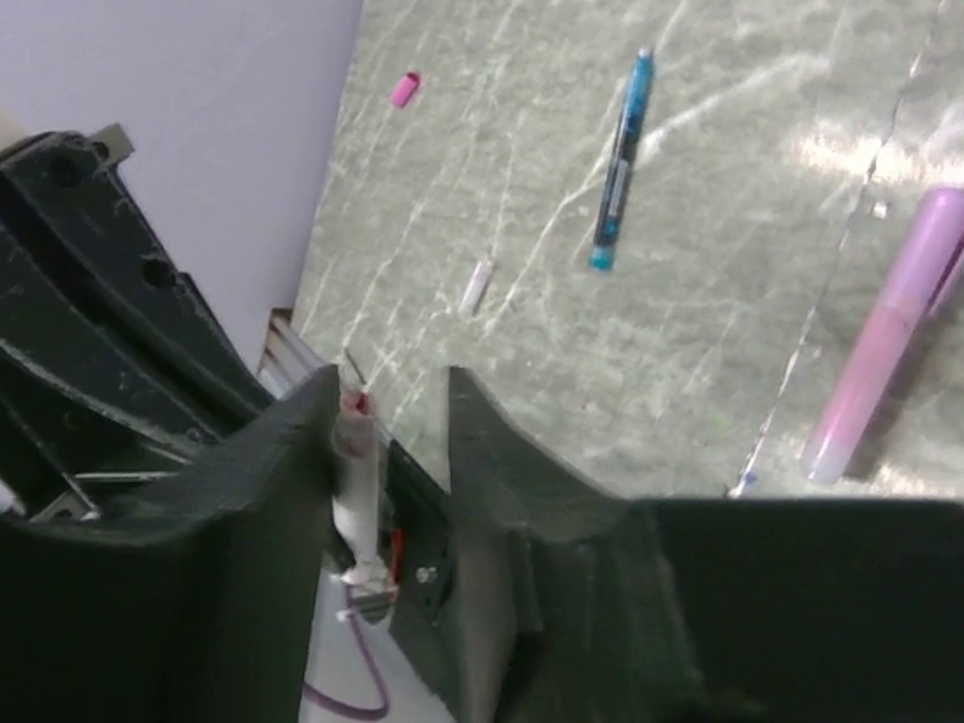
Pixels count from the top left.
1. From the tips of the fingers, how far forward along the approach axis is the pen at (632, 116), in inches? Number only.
9.1
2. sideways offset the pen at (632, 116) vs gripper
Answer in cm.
12.0 to the right
